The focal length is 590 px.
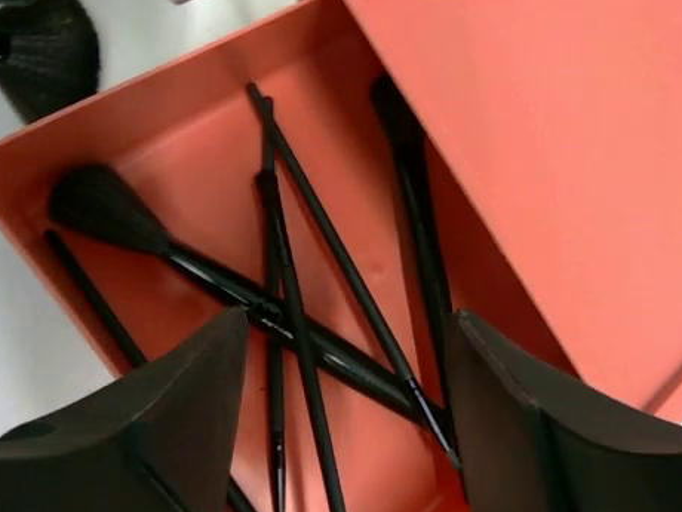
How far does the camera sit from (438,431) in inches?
8.84

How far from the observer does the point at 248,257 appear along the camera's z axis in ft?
0.720

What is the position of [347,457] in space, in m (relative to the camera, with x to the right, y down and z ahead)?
(0.003, 0.076, 0.221)

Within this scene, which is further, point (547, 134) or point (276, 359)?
point (276, 359)

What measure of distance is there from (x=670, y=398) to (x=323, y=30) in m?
0.174

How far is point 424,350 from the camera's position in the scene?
0.770ft

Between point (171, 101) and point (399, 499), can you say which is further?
point (399, 499)

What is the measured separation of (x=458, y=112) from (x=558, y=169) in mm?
40

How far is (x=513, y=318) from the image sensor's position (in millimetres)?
228

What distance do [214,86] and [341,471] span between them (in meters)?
0.147

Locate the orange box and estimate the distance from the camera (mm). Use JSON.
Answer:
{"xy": [583, 98], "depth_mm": 197}

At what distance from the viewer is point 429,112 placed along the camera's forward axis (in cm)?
17.5

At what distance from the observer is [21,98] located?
266 millimetres

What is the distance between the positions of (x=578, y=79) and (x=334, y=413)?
0.490ft

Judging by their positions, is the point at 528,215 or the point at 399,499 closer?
the point at 528,215

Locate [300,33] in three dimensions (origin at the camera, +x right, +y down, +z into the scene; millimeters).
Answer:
(-14, -77, 201)

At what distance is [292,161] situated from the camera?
0.224 m

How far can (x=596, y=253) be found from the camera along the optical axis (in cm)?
18.8

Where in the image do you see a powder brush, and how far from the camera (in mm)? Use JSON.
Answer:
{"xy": [110, 209], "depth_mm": 190}
